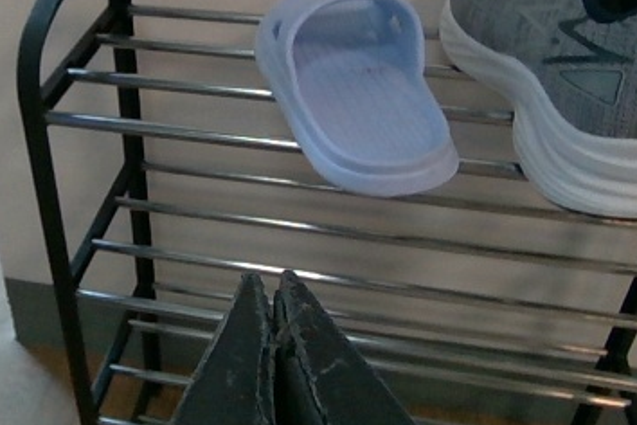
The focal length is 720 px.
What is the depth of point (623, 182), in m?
0.339
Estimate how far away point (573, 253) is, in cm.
65.6
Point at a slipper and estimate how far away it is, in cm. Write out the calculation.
Position in the image: (339, 44)
Edges: (282, 112), (421, 73)
Size in the image = √((421 - 282)² + (112 - 73)²) = 144 px
Real size ≈ 8.9 cm
Distance from the camera = focal length × real size / size in the image = 720 × 8.9 / 144 = 44.5 cm
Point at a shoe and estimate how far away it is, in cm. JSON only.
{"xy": [598, 51], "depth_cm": 33.7}
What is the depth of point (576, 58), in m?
0.351
